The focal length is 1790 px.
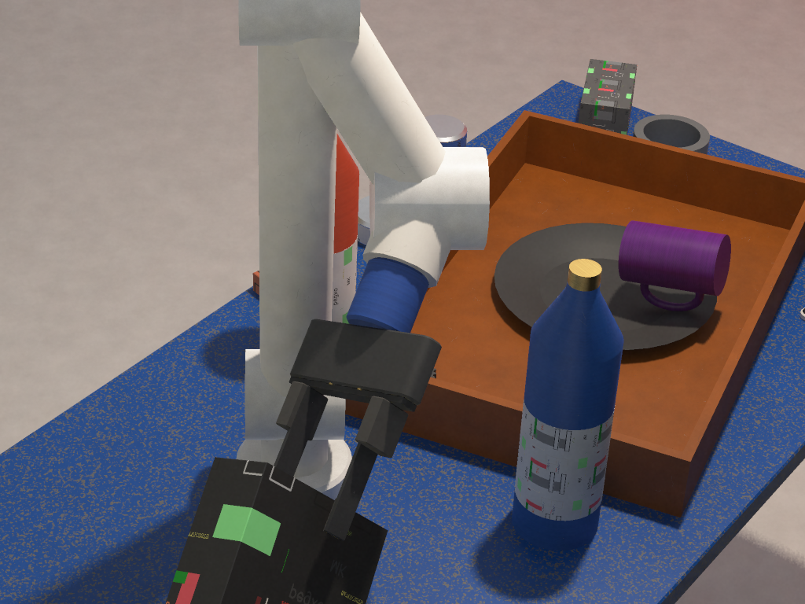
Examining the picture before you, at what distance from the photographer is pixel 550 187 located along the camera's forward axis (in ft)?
7.709

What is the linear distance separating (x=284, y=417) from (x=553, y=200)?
2.877 feet

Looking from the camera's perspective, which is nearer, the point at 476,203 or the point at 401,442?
the point at 476,203

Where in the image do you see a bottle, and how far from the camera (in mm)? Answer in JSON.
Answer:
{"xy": [567, 415], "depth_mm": 1689}

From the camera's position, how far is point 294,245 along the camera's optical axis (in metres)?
1.617

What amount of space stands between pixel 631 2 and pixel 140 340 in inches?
75.14

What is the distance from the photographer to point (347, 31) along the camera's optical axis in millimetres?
1455

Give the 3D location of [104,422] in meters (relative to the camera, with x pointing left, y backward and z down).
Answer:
(0.320, -1.922, 0.129)

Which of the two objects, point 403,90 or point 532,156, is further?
point 532,156

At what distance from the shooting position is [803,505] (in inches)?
122.24

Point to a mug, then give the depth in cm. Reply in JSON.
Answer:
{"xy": [674, 261], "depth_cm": 204.5}

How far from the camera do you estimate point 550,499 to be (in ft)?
5.747

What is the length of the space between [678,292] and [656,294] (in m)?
0.027

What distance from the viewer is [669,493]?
1.825 metres

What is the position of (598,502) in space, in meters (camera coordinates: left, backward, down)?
(-0.195, -1.780, 0.200)

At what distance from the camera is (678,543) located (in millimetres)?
1804

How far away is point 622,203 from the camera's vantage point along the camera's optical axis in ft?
7.628

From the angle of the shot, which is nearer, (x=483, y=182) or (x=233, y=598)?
(x=233, y=598)

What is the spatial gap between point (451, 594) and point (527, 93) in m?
2.680
